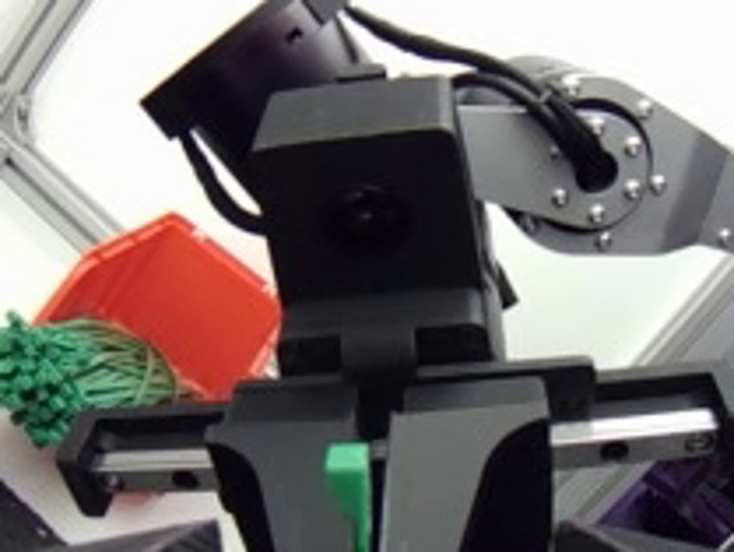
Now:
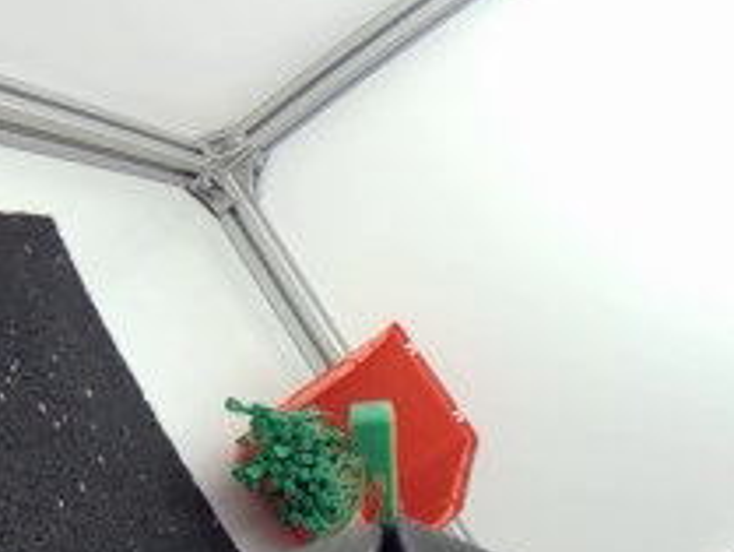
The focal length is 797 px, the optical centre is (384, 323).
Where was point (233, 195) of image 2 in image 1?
[3, 145]
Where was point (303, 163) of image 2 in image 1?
[59, 90]
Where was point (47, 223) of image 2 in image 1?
out of view
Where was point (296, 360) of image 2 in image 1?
hidden
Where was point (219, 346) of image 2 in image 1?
[7, 291]
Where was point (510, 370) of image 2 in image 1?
hidden
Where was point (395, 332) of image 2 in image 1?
[173, 222]
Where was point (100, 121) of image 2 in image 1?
out of view
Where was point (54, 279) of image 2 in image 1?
out of view
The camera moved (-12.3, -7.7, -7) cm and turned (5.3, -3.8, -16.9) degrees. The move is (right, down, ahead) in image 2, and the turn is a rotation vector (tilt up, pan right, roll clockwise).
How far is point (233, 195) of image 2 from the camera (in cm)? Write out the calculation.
Same point in image 1: (3, 145)
Lens distortion: too large to triangulate
Depth by eye ≈ 88.6 cm
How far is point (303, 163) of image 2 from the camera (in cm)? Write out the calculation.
Same point in image 1: (59, 90)
Lens distortion: too large to triangulate
Depth by eye ≈ 91.0 cm
